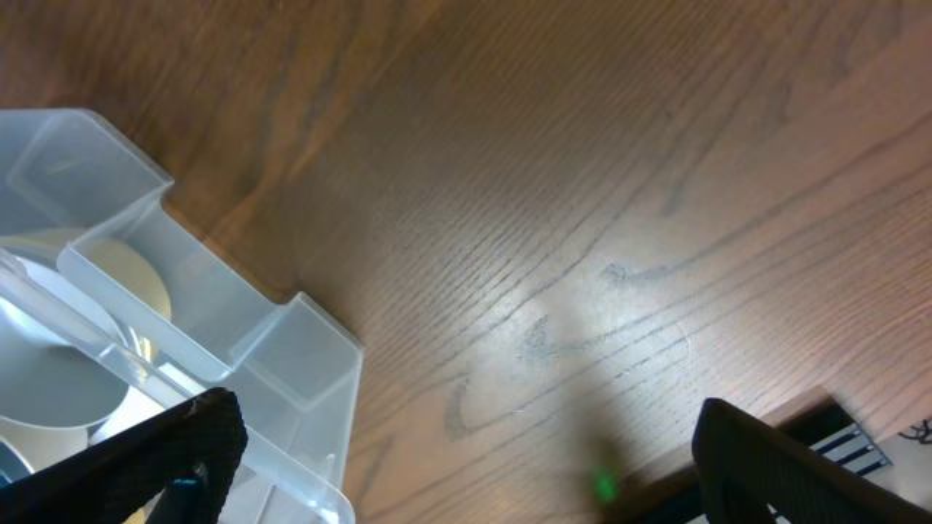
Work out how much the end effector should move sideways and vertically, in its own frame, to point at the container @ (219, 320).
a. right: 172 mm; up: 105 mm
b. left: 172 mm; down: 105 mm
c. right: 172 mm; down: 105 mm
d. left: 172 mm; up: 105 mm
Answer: b
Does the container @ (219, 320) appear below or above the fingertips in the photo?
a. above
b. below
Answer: a
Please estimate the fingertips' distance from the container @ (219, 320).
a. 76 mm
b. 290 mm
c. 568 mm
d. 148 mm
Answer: b
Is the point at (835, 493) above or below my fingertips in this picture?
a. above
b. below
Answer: b
